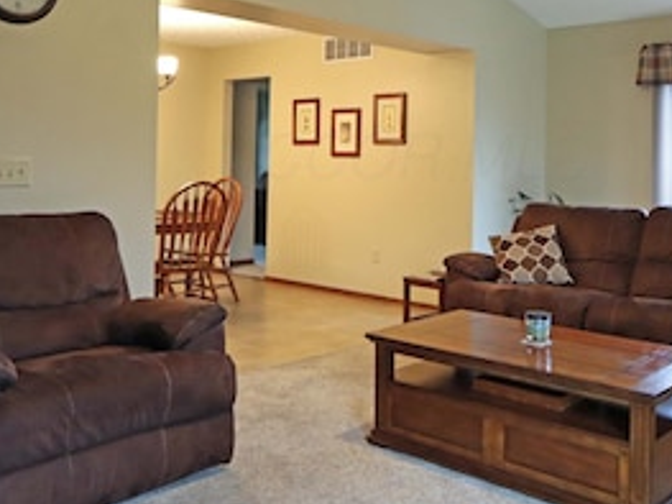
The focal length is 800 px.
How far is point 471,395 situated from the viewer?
311 cm

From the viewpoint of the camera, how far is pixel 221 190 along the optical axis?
20.3ft

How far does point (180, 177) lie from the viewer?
858 centimetres

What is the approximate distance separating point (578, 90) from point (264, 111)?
398 cm

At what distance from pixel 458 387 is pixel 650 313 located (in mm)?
1302

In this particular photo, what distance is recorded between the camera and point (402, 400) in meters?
3.29

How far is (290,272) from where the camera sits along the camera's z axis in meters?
7.53

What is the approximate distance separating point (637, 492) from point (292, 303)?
14.0 feet

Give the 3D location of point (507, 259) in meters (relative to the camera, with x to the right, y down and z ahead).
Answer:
(1.05, 0.04, 4.79)

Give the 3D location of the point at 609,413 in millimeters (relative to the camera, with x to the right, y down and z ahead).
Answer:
(998, 577, 2888)

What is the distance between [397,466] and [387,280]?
11.5 ft

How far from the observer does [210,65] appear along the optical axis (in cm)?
838

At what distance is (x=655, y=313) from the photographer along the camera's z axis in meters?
3.90

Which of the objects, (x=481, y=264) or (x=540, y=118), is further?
(x=540, y=118)

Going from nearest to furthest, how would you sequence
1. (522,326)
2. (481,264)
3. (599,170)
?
(522,326) < (481,264) < (599,170)

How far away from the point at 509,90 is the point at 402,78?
87 centimetres

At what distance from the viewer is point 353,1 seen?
475cm

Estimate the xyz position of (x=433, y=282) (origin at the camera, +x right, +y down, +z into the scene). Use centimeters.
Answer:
(63, 18, 507)

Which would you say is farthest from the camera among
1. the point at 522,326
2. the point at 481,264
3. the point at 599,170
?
the point at 599,170

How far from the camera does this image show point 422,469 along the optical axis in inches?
122

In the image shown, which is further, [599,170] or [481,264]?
[599,170]

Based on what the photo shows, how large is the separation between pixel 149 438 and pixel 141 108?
1.69m

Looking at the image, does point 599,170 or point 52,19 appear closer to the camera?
point 52,19
